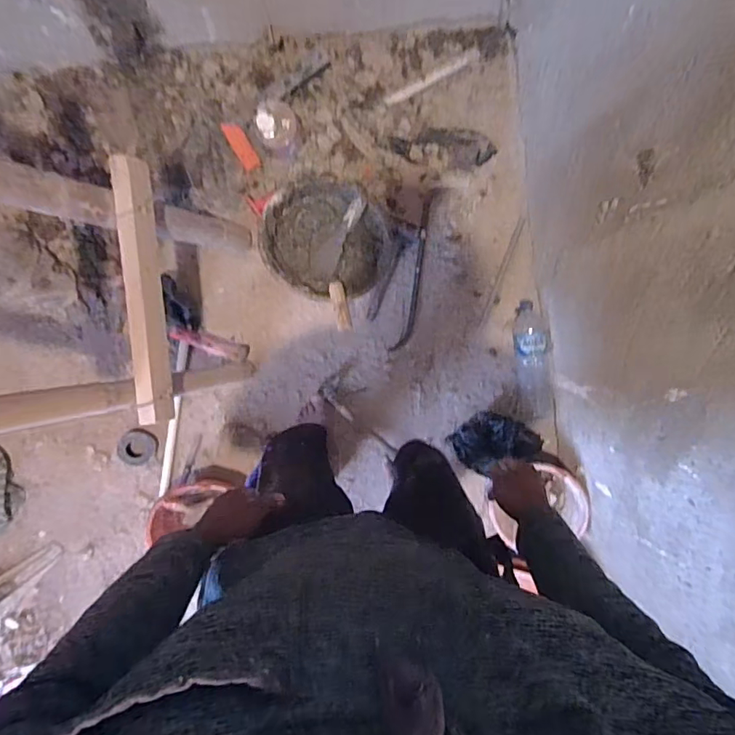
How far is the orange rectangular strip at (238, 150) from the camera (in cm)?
125.9
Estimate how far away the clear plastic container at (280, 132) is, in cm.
123.7
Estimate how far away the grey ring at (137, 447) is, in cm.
133.8
